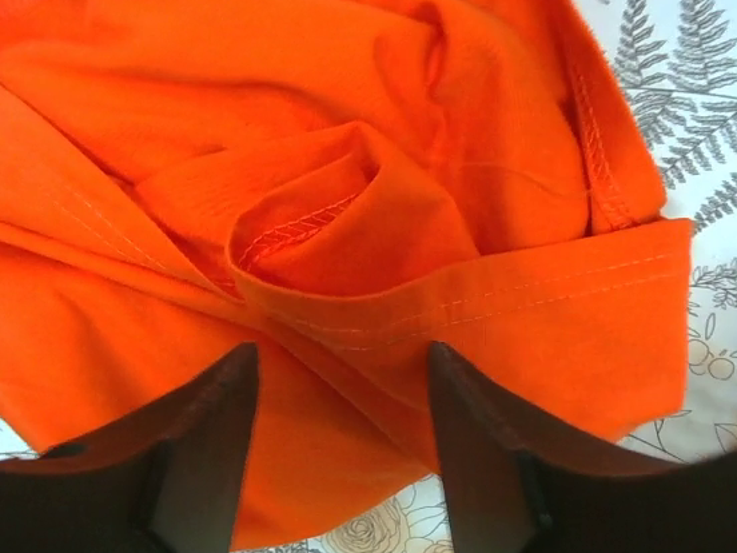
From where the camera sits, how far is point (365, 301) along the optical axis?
5.41 inches

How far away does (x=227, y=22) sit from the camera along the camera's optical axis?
0.148 m

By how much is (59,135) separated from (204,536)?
0.413ft

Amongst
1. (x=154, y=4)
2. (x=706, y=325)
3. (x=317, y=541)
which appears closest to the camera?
(x=154, y=4)

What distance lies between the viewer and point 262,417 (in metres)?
0.163

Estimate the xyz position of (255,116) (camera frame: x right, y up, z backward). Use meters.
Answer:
(-0.034, 0.048, -0.157)

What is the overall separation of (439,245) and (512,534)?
9.0 centimetres

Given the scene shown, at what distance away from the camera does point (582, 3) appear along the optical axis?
189mm

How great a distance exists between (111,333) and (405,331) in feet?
0.296

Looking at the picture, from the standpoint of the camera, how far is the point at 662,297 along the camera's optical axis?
155 mm

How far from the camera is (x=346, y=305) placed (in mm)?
137

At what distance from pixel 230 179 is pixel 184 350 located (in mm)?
55

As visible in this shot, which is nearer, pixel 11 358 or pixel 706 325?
pixel 11 358

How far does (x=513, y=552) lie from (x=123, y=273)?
130 millimetres

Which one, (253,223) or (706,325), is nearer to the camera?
(253,223)

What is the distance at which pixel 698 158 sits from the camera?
187 millimetres

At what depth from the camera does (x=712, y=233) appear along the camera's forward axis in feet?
0.620

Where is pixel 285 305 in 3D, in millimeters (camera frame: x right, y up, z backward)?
(-22, -8, -138)

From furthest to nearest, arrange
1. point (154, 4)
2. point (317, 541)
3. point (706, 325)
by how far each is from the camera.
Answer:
point (317, 541)
point (706, 325)
point (154, 4)

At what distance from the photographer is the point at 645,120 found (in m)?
0.189

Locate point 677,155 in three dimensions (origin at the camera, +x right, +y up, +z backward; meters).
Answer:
(0.109, 0.042, -0.188)
